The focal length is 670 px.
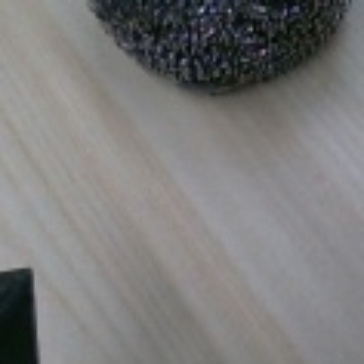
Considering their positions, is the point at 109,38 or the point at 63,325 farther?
the point at 109,38

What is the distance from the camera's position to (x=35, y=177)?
15.2 centimetres

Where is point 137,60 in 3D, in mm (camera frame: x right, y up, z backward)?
(-9, 26, -149)

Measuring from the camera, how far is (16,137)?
0.156m

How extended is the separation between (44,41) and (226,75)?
4.8cm

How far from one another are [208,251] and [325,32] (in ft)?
0.170

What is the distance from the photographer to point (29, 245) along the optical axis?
14.6 centimetres

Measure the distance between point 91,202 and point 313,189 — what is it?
0.048 m

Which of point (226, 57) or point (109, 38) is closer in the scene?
point (226, 57)

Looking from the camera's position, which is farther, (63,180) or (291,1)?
(63,180)

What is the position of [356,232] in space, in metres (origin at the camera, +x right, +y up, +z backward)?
(0.037, -0.011, -0.140)

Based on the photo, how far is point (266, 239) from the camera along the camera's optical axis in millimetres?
142

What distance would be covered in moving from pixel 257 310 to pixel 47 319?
4.4cm

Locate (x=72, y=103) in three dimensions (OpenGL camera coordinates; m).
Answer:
(-0.025, 0.017, -0.157)

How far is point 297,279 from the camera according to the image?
0.138m

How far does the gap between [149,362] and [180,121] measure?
0.176 ft

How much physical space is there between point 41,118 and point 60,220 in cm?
2.5

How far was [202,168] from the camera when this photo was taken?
14.9 cm

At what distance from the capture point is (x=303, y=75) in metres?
0.154

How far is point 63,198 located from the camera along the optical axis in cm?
14.9

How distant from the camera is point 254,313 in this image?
13.7cm
